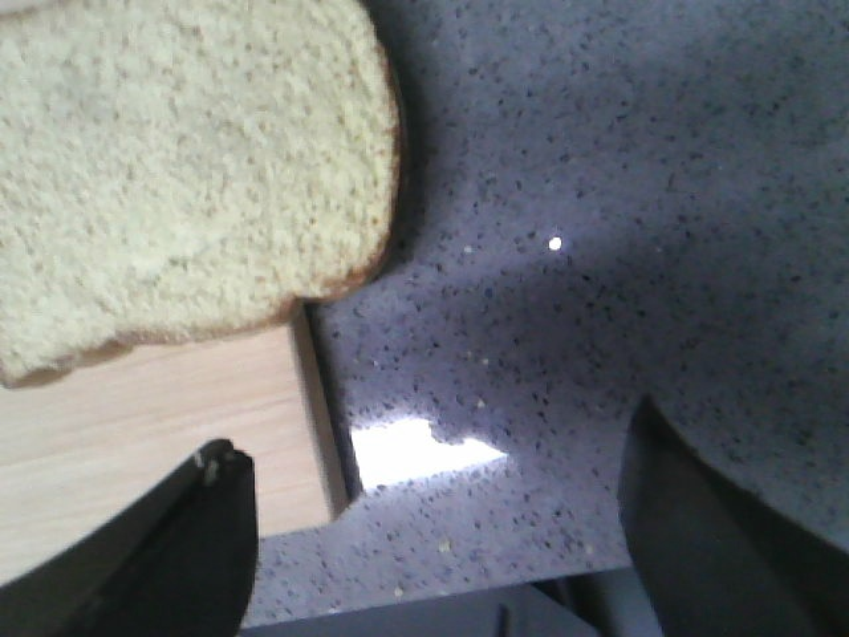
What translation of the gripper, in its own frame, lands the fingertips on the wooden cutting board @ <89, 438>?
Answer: left: 11.7 cm, down: 5.1 cm and forward: 9.6 cm
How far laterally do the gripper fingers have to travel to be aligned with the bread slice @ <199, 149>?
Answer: left: 7.0 cm
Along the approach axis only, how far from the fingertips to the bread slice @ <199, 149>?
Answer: 10.3 cm
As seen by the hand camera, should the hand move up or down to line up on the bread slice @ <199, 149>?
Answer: up
